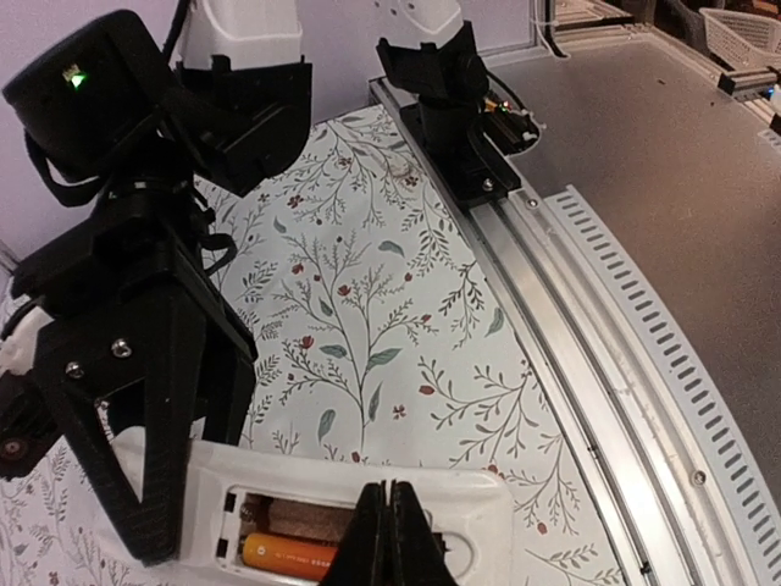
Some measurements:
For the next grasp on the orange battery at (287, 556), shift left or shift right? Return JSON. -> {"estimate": "left"}
